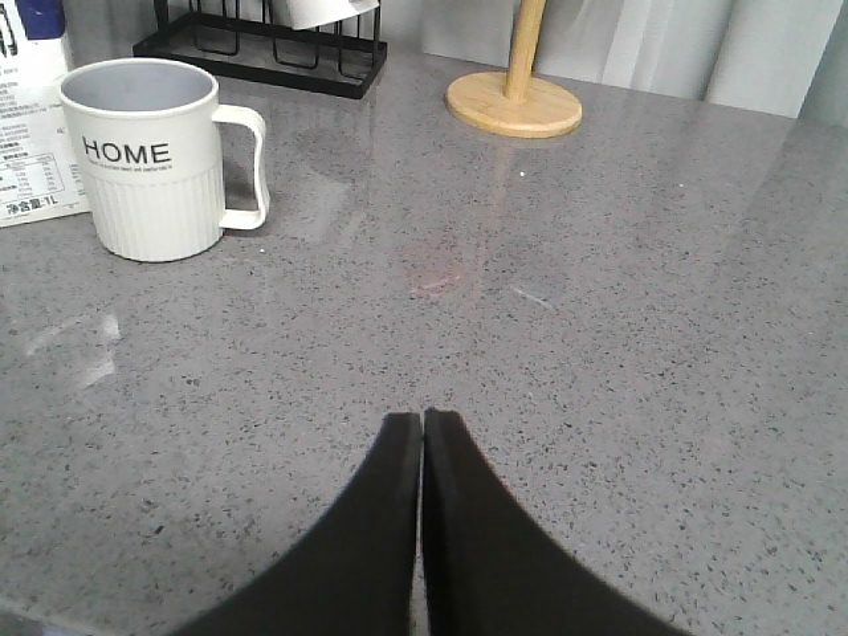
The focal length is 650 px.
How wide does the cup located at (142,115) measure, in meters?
0.104 m
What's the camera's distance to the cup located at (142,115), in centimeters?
34.0 cm
